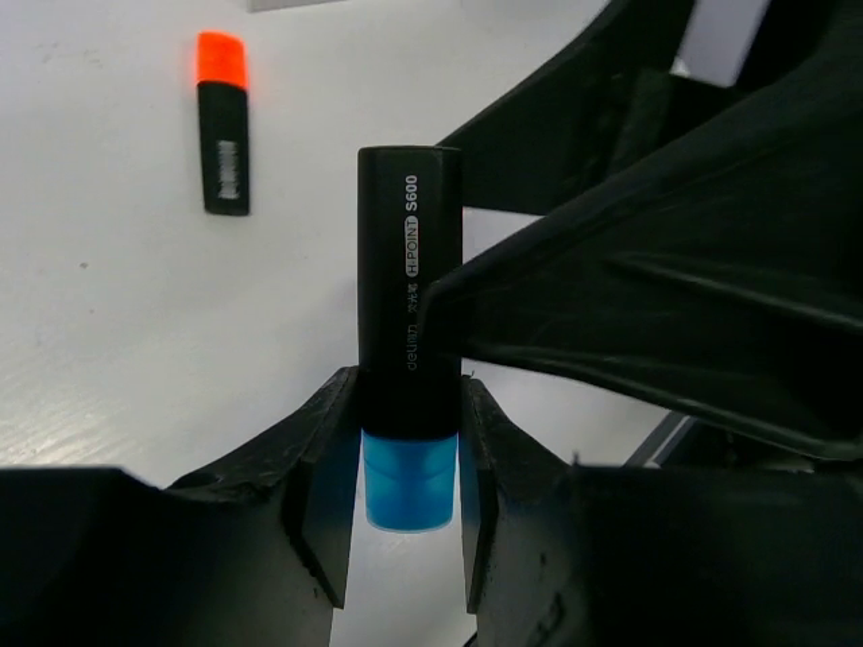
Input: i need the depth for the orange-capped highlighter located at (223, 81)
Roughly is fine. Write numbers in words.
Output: Twenty-nine centimetres.
